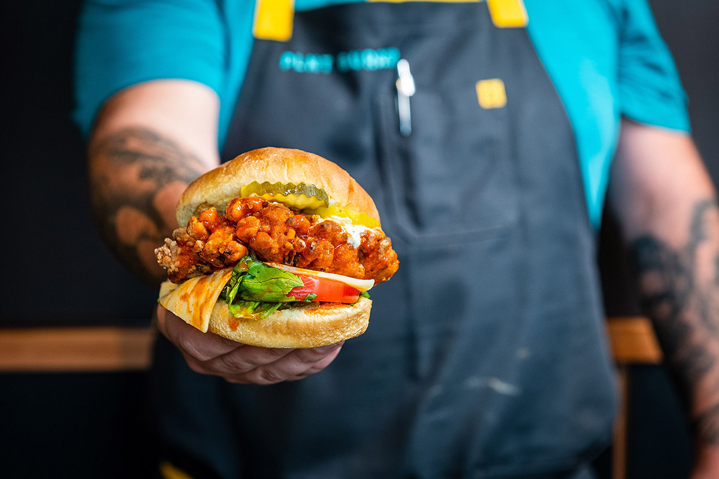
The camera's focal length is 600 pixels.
In this picture, how far from the camera is the toasted bun at column 273, row 173?
A: 68.9 centimetres B: 35.6 centimetres
=> B
In this picture, how far from the camera is the bottom bun at column 295, row 325?
A: 35.7 centimetres B: 9.0 centimetres C: 71.1 centimetres D: 18.0 centimetres
=> A
In this picture, how far from the camera is the sandwich at column 276, row 251?
A: 61.9 centimetres B: 35.1 centimetres C: 109.0 centimetres D: 19.9 centimetres
=> B
In this picture, how far from the camera is the white cheese slice at column 328, row 276?
A: 17.9 centimetres B: 36.0 centimetres
=> B
In this picture, how far from the camera is the green leafy garnish at column 257, row 288?
A: 34.7 centimetres B: 19.0 centimetres
=> A
Tell me the width of the sandwich at column 276, row 251 in the real world.
A: 14.3 centimetres B: 9.0 centimetres
=> A
